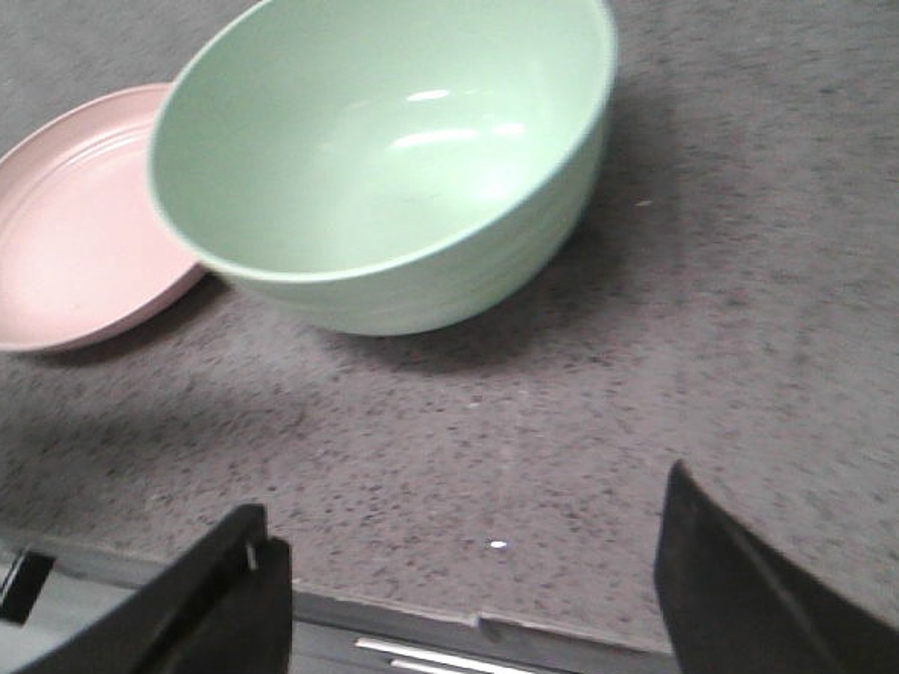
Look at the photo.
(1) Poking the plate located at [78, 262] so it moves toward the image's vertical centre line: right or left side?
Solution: left
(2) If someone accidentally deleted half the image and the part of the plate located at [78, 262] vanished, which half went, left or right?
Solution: left
